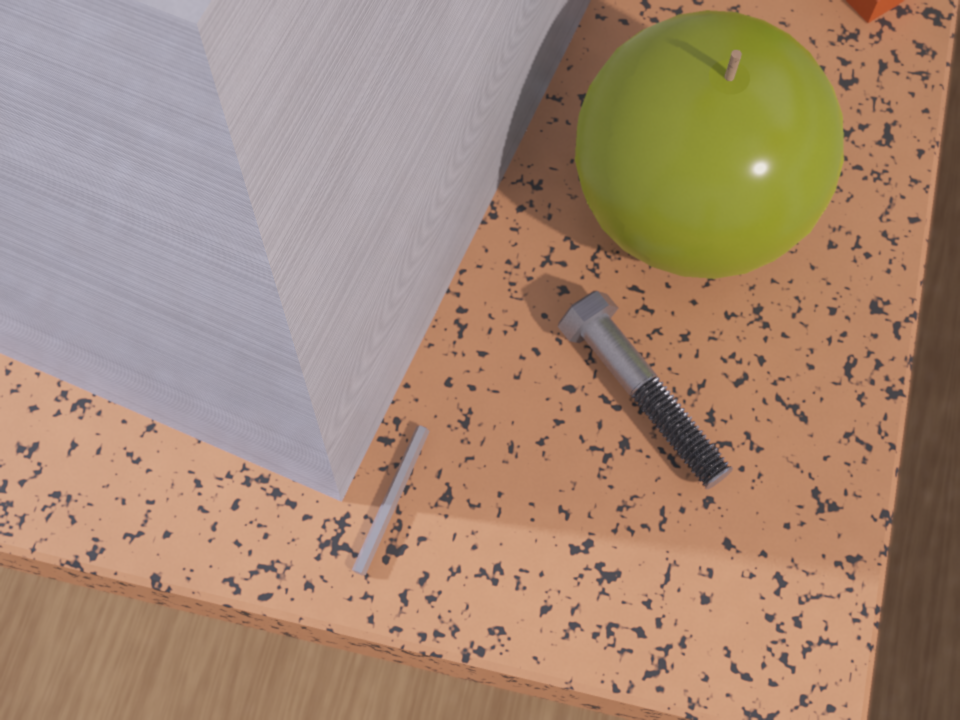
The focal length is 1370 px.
What depth does the camera see pixel (98, 366) at, in mm? Tell me briefly.

In camera coordinates, pixel (98, 366) has a depth of 361 millimeters.

From the camera's point of view, which is nearer: pixel (864, 50) or pixel (895, 544)? Tell me briefly.

Between pixel (864, 50) and pixel (895, 544), the one that comes first in depth is pixel (864, 50).

Quick check: how far is pixel (98, 366) from the bolt at pixel (642, 384), in mm? Tell me briefly.

The straight-line distance between pixel (98, 366) and the bolt at pixel (642, 384) is 148 millimeters.

Of the bolt at pixel (642, 384) and pixel (933, 367), is the latter farther from the camera? Write 1 for yes and 0 for no.

1

Where along the depth axis is pixel (577, 154), counting from the camera, in mm? Tell me briefly.

Pixel (577, 154) sits 382 millimeters from the camera.

Judging from the image, how far is pixel (857, 623) from pixel (933, 367), in mm? Tell me briefly.

In the real scene, pixel (857, 623) and pixel (933, 367) are separated by 763 millimeters, point to point.

